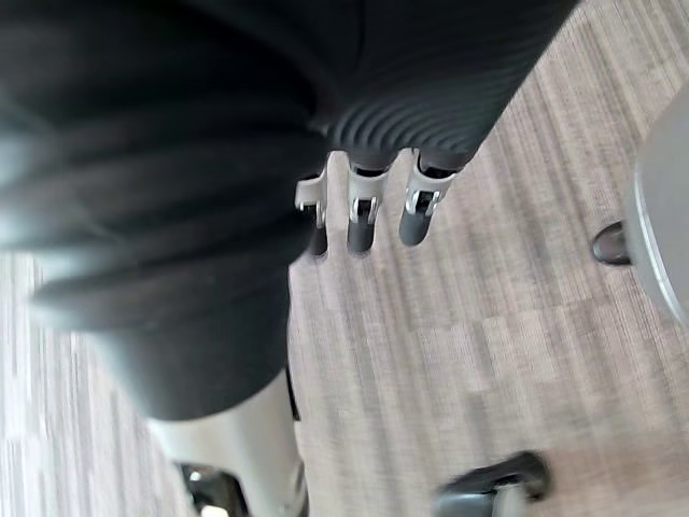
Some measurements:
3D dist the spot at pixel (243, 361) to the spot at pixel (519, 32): 8.2 centimetres
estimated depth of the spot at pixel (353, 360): 62.2 centimetres
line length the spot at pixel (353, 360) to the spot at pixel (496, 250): 32.2 centimetres
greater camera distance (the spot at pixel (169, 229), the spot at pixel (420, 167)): The spot at pixel (420, 167)
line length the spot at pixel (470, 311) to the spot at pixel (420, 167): 48.3 centimetres
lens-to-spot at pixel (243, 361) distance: 6.5 centimetres
